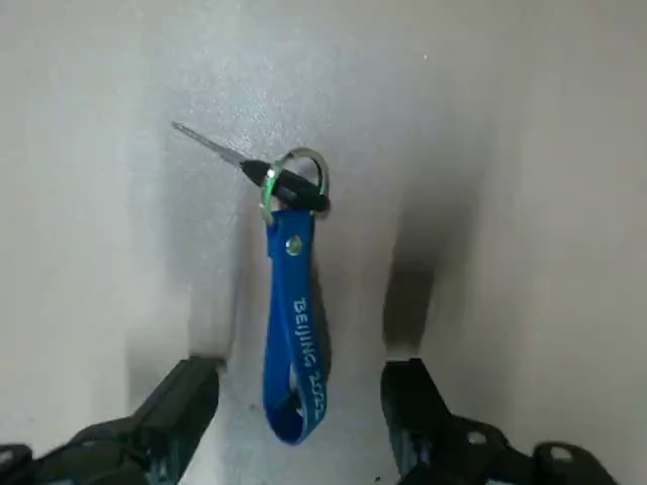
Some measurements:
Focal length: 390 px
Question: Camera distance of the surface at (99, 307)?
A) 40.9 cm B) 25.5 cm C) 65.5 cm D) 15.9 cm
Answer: D) 15.9 cm

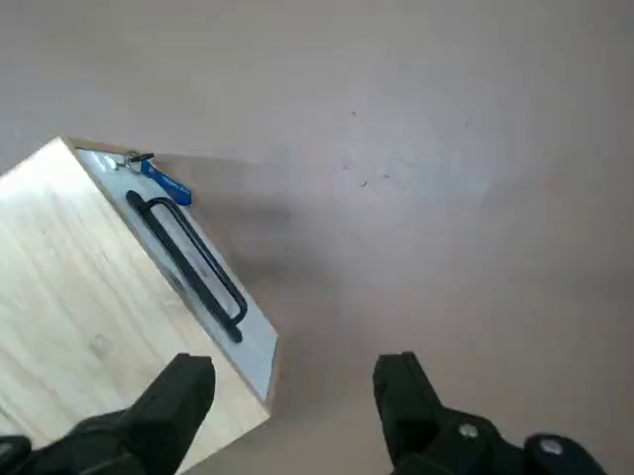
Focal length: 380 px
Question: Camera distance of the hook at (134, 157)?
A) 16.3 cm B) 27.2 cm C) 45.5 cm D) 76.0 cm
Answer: C) 45.5 cm

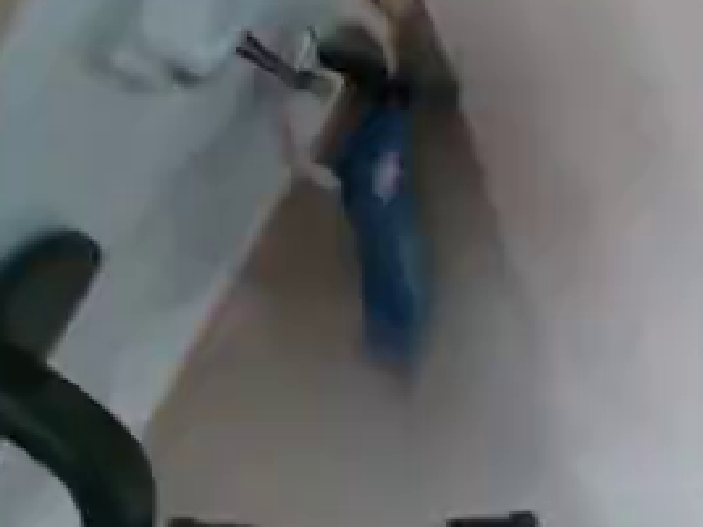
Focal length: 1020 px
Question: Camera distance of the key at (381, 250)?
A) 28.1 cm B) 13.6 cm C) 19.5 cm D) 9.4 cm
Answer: A) 28.1 cm

